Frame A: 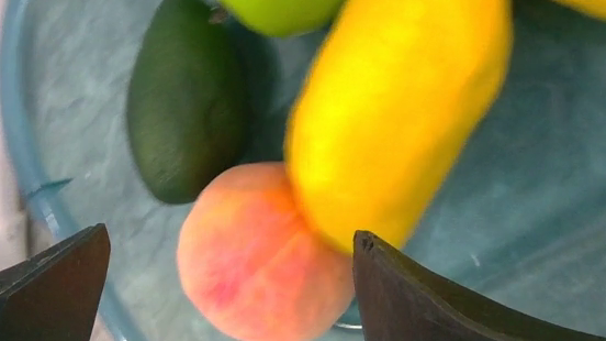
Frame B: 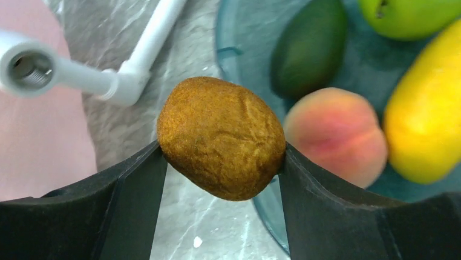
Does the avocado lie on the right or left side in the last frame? Right
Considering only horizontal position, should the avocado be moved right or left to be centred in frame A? Right
